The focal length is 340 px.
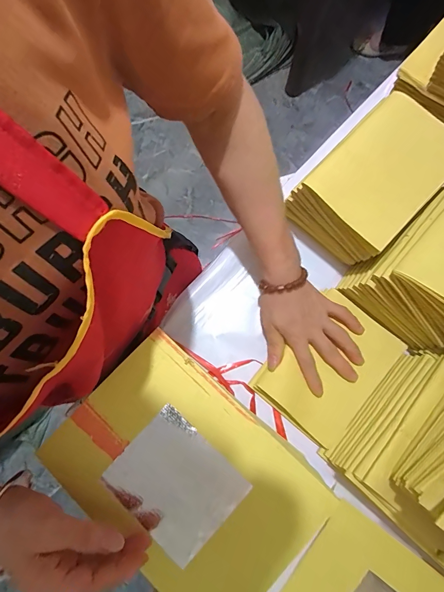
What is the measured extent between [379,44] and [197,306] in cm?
181.0

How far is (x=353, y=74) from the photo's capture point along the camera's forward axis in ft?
5.244

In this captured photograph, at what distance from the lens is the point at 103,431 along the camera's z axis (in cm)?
30.5

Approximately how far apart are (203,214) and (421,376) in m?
1.189

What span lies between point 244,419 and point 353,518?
0.708 ft

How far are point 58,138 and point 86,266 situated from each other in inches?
2.50

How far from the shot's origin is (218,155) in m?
0.322

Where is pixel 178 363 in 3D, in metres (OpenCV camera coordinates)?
(-0.041, 0.064, 0.323)

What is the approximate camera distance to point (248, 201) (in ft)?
1.162

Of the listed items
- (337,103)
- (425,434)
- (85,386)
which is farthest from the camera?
(337,103)

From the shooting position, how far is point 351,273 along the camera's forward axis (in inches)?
17.16

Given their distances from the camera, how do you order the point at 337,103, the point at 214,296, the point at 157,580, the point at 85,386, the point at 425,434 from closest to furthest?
the point at 85,386
the point at 157,580
the point at 425,434
the point at 214,296
the point at 337,103

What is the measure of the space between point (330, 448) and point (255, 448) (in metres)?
0.144

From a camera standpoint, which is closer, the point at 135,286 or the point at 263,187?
the point at 135,286

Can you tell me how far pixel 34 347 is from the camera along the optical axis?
20.9 cm

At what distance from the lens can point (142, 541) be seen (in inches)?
10.78

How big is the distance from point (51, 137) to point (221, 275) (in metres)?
0.318

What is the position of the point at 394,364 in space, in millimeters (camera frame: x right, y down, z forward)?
(214, 86, 422)

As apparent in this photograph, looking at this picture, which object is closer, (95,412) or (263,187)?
(95,412)

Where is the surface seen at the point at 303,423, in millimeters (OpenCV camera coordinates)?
(96, 150, 400)

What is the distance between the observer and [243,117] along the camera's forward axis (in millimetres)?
312

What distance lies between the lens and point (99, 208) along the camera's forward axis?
18.1 cm

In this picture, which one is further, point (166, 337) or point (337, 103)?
point (337, 103)
